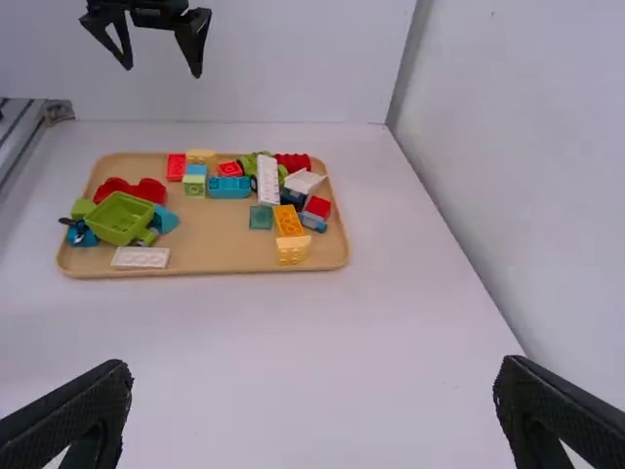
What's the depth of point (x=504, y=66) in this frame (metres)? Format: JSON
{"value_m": 0.528}
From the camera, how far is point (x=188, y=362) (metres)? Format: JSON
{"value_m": 0.410}
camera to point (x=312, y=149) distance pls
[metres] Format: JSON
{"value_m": 0.749}
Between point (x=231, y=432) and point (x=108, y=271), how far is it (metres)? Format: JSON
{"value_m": 0.249}
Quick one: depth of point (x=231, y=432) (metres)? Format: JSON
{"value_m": 0.367}
